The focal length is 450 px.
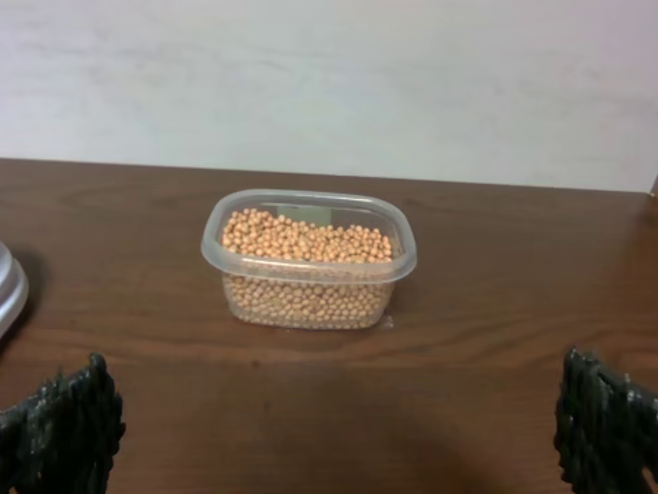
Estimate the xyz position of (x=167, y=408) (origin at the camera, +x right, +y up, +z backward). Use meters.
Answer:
(-0.102, -0.102, -0.282)

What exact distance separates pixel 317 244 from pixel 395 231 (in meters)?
0.07

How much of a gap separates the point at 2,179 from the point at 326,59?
0.43 metres

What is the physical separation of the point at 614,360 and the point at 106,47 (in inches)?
23.58

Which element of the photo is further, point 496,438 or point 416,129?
point 416,129

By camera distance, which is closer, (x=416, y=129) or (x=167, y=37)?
(x=167, y=37)

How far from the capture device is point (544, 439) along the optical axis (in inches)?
10.94

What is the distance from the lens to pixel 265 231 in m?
0.36

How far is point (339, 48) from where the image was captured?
545 millimetres

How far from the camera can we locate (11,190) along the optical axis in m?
0.53

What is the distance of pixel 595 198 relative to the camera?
62.4 centimetres

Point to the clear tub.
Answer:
[311, 261]

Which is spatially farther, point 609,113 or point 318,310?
point 609,113

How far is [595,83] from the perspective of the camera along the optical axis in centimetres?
60.3

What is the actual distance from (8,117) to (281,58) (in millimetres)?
340

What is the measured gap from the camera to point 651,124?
642 mm

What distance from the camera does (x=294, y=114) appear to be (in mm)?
579

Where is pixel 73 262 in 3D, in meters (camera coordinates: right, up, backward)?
(-0.238, -0.015, -0.412)
